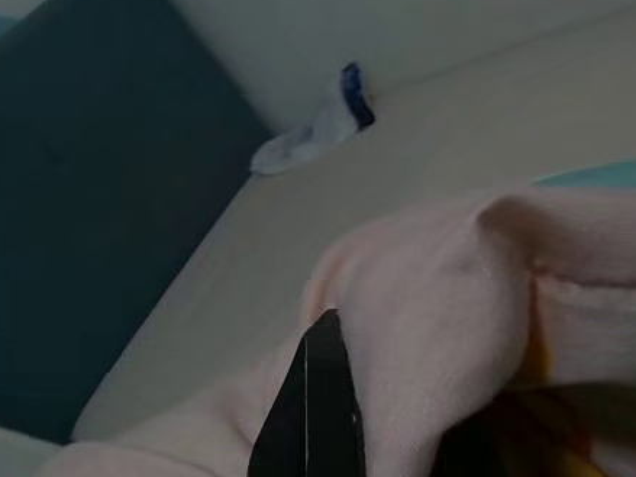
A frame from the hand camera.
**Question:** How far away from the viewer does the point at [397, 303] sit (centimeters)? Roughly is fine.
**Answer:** 7

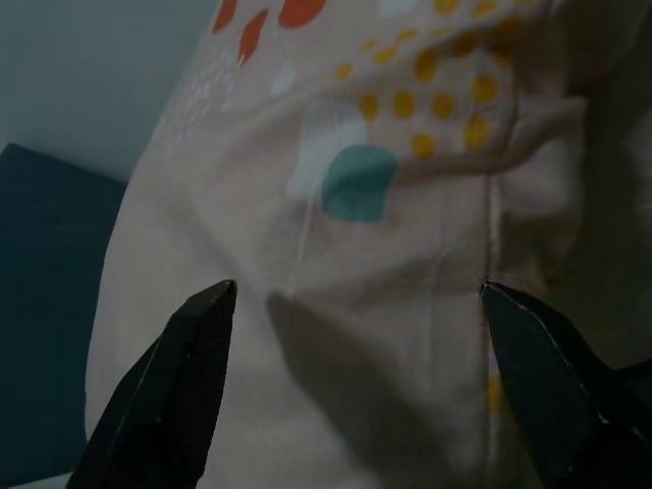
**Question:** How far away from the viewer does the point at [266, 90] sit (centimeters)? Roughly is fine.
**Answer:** 16

